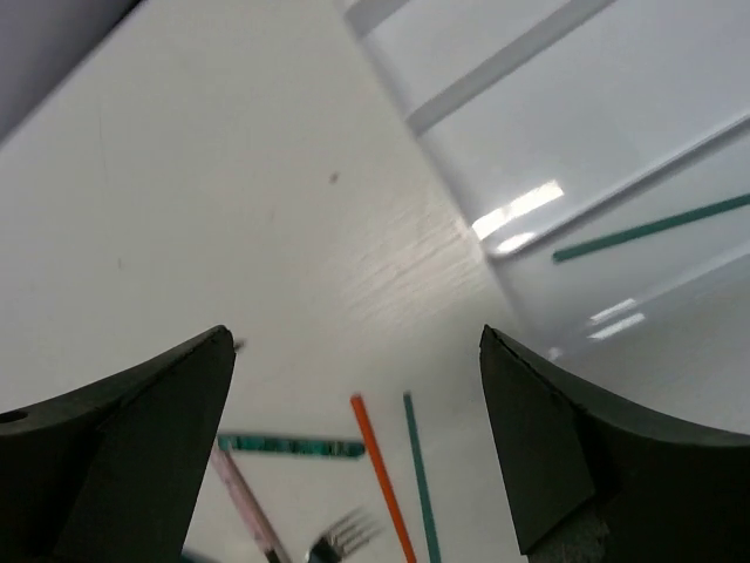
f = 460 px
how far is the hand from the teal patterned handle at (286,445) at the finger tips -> 0.233 meters
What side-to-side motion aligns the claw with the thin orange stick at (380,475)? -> Right by 0.010 meters
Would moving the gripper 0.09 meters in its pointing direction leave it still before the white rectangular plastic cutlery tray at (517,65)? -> Yes
